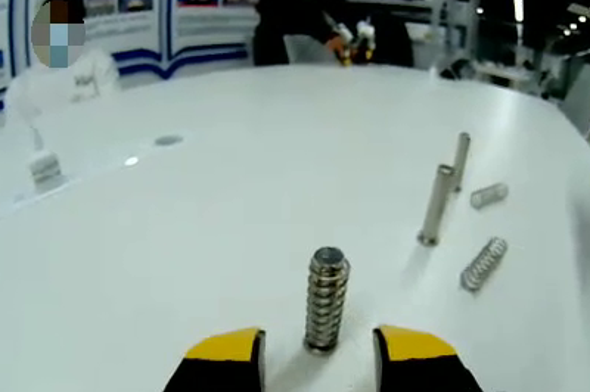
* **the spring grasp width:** 0.015 m.
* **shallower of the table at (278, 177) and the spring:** The spring.
